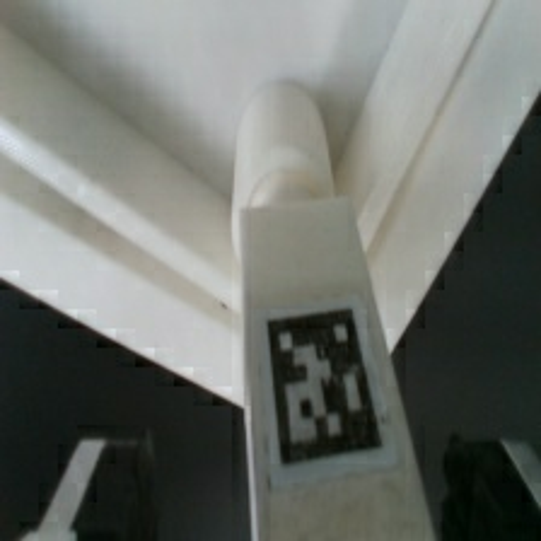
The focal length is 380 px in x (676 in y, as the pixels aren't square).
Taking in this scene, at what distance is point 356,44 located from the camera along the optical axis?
0.413 ft

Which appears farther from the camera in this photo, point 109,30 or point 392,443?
point 109,30

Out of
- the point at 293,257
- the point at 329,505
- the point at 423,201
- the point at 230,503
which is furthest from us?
the point at 230,503

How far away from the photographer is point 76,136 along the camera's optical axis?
11.7 cm

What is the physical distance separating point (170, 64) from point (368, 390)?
0.090m

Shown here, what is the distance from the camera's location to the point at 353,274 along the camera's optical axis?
0.298 feet

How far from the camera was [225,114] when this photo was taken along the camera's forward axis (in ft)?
0.438

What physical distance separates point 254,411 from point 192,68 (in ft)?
0.257

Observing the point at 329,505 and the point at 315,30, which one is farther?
the point at 315,30

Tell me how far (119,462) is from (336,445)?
43mm

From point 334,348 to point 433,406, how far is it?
13.4 cm

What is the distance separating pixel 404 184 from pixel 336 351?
1.84 inches

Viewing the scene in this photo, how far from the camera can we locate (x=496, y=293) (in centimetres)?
16.8

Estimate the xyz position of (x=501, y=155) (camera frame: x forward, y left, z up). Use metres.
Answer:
(0.109, -0.064, 0.018)

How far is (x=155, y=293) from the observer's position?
12.8 cm

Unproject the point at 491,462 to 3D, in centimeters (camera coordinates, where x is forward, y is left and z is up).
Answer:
(7.7, -4.3, -2.2)

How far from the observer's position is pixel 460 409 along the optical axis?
7.69 inches

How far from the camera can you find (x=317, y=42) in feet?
0.411

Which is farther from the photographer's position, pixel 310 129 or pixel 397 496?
pixel 310 129

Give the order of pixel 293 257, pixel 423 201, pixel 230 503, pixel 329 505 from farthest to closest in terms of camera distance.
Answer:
pixel 230 503 → pixel 423 201 → pixel 293 257 → pixel 329 505

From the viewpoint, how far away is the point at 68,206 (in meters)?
0.120

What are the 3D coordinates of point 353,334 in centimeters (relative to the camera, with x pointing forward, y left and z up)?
(8.4, -1.7, -0.8)

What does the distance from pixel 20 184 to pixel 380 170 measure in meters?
0.109
